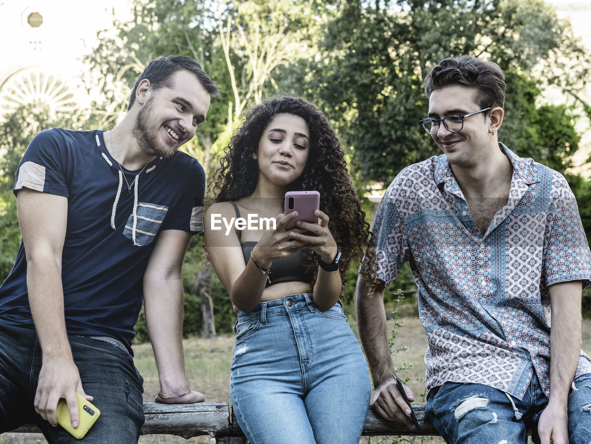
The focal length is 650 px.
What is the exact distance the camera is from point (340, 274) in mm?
2975

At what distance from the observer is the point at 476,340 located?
278 centimetres

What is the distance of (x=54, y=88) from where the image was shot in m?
26.8

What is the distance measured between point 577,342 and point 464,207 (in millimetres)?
743

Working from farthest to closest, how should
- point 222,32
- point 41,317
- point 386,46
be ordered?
point 222,32
point 386,46
point 41,317

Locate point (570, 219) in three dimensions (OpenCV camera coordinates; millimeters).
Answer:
(1228, -12, 2894)

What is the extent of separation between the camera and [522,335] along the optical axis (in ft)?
9.16

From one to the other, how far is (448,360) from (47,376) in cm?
165

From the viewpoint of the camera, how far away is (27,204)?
276cm

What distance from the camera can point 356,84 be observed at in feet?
45.3

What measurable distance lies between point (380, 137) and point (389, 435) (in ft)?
36.7

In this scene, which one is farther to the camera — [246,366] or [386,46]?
[386,46]

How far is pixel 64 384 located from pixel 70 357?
0.11m

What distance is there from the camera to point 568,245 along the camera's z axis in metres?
2.87

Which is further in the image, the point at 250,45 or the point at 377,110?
the point at 250,45

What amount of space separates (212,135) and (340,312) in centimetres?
1335

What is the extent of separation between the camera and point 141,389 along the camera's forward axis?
9.52 ft

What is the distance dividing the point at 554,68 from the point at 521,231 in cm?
1943

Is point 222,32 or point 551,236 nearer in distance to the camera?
point 551,236

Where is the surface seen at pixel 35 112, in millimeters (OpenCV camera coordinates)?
(-9113, -3846, 22692)

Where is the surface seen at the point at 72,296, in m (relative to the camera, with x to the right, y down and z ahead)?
(-0.97, 0.32, 2.83)

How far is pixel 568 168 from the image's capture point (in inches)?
672

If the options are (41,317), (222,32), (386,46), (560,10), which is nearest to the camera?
(41,317)
